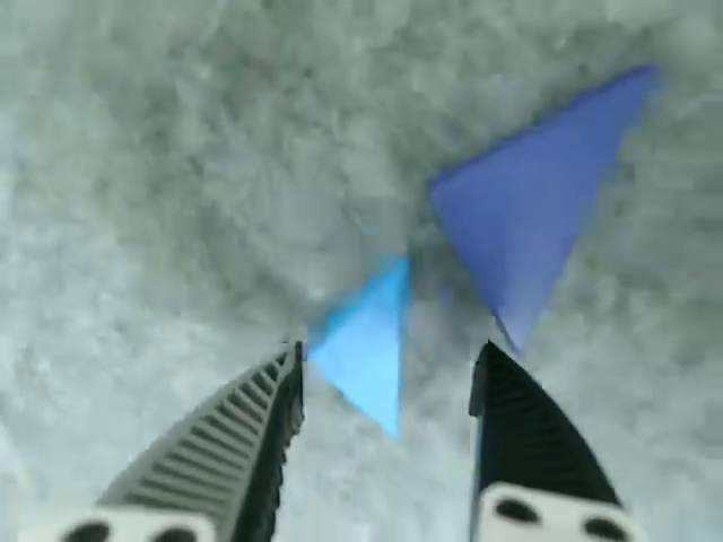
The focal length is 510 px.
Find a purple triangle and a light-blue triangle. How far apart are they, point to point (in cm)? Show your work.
Purple triangle: at (531, 216), depth ≈ 11.6 cm
Light-blue triangle: at (364, 349), depth ≈ 12.7 cm
Offset across the image ≈ 4.9 cm
Depth offset = 12.7 − 11.6 = 1.1 cm
Distance = √(offset across the image² + depth offset²) = √(4.9² + 1.1²) = 5.0 cm
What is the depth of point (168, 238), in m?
0.113
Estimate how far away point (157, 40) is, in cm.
9.7
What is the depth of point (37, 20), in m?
0.095
